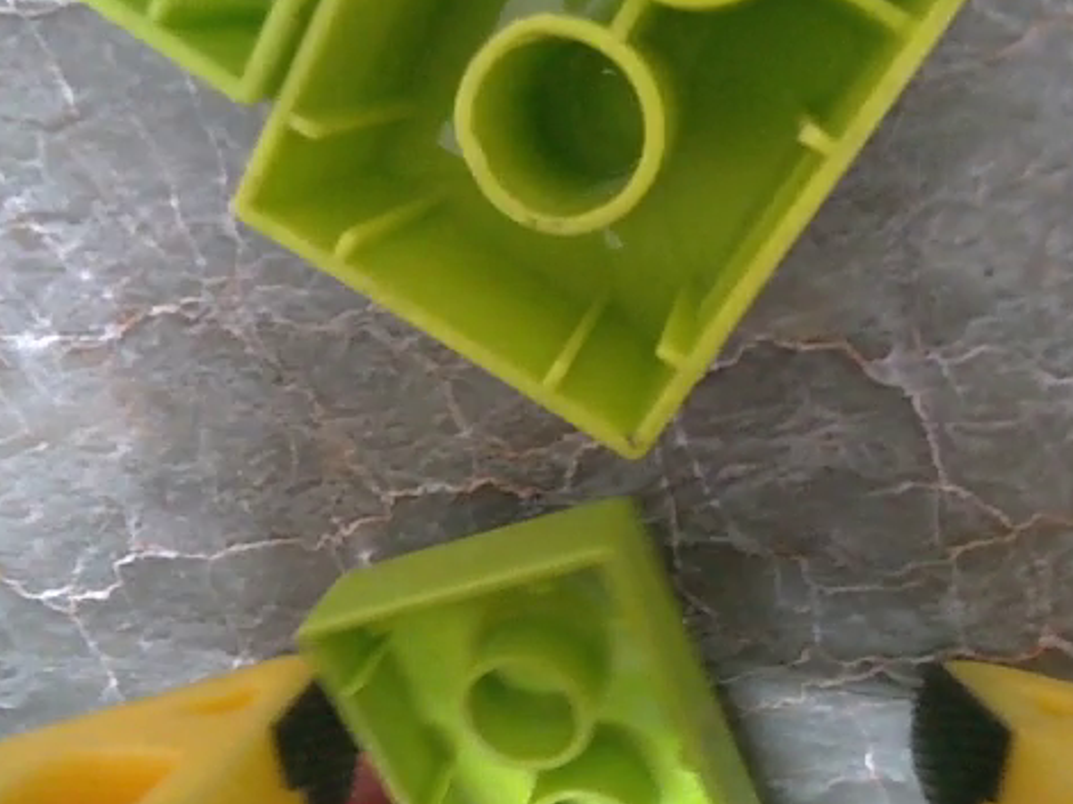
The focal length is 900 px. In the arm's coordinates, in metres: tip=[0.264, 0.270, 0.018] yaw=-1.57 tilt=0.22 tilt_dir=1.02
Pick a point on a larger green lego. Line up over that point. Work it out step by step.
Larger green lego: at (649, 94)
Where the gripper would land: (640, 696)
Offset right in the picture ≈ 0.005 m
Offset up in the picture ≈ 0.061 m
Picture right, in the arm's axes = (cos(yaw), sin(yaw)) = (cos(-1.57), sin(-1.57)) = (0.001, -1.000)
Picture up, in the arm's axes = (-sin(yaw), cos(yaw)) = (1.000, 0.001)
Move = offset right * picture right + offset up * picture up = 0.005 * (0.001, -1.000) + 0.061 * (1.000, 0.001) = (0.061, -0.005) m
New position = tip + move = (0.264, 0.270) + (0.061, -0.005) = (0.325, 0.265) m
Distance to move = sqrt(0.061^2 + (-0.005)^2) = 0.061 m
Lined up already (within 0.02 m)? 0.061 >= 0.02, so no
